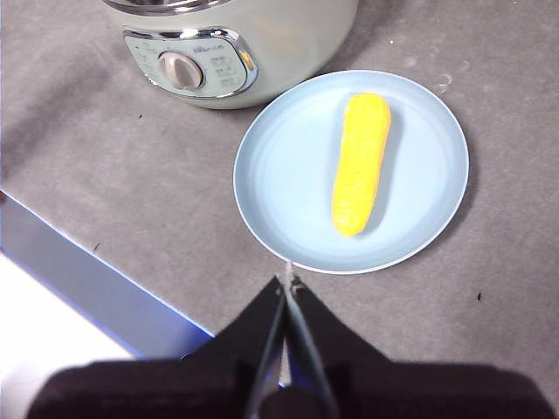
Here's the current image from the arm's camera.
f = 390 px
A vertical partition drawn in the image halfway between the knob and the yellow corn splits the picture in two. Which part holds the knob: left or right?
(A) right
(B) left
B
Suppose the yellow corn slid a tiny bit left within the picture. Would its on-screen distance from the knob grow?
(A) yes
(B) no
B
Which one is the better candidate to cover up the other by being placed over it, the knob or the plate at (286, 161)?
(A) the knob
(B) the plate
B
